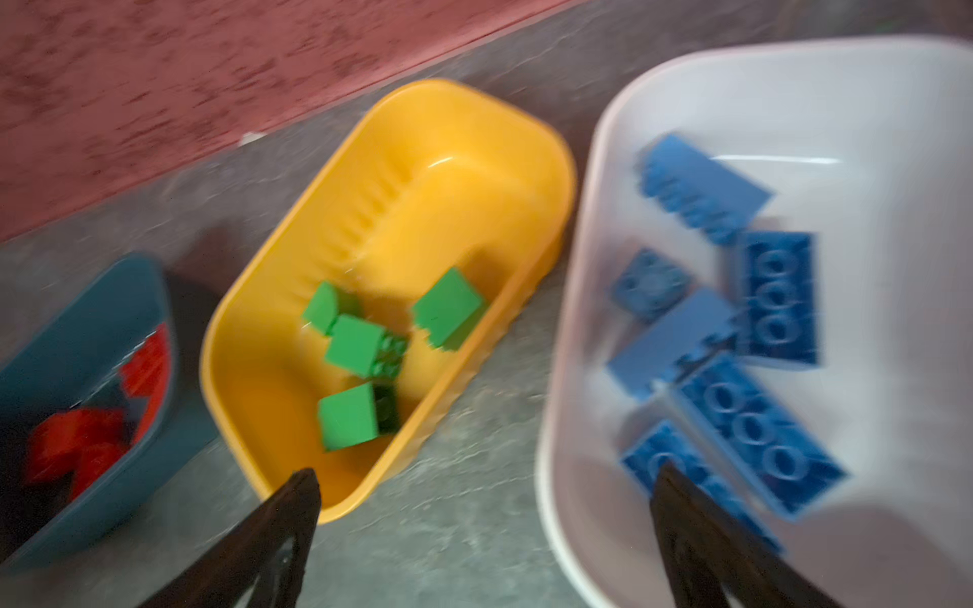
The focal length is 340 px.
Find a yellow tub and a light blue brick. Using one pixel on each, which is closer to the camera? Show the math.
Yellow tub: pixel (444, 186), depth ≈ 27.7 cm
Light blue brick: pixel (775, 256), depth ≈ 17.5 cm
Compare the depths: 17.5 < 27.7
Closer to the camera: light blue brick
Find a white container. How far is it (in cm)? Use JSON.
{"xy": [843, 121], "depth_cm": 17.7}
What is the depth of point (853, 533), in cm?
15.5
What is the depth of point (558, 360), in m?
0.154
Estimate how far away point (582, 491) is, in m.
0.179
